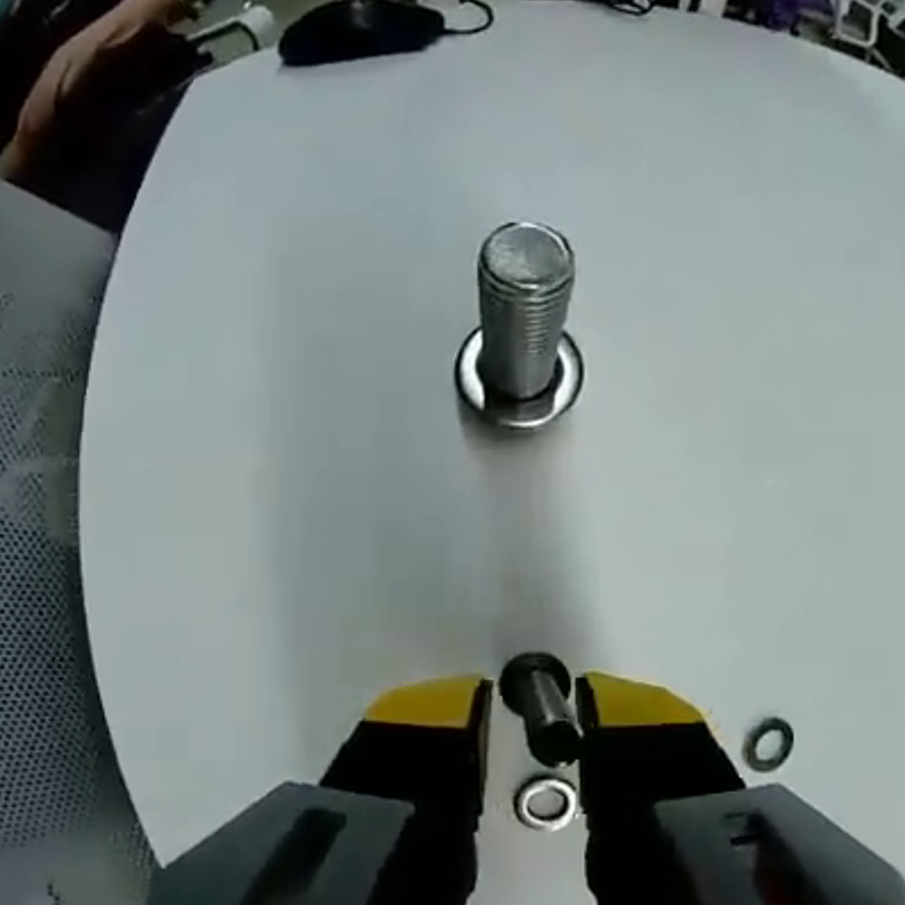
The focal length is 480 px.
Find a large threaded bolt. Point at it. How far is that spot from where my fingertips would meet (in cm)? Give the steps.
Where the fingertips would meet: at (555, 664), depth: about 12.8 cm
Large threaded bolt: at (526, 262), depth: about 8.7 cm
Forward = object depth - fingertip depth = 8.7 - 12.8 = -4.1 cm
Right of the fingertips: about -0.9 cm
Down from the fingertips: about -9.5 cm
Distance = sqrt(forward^2 + right^2 + down^2) = sqrt((-4.1)^2 + (-0.9)^2 + (-9.5)^2) = 10.4 cm
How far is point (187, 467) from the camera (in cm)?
14.6
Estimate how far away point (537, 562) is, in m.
0.144
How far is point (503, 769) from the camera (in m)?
0.128
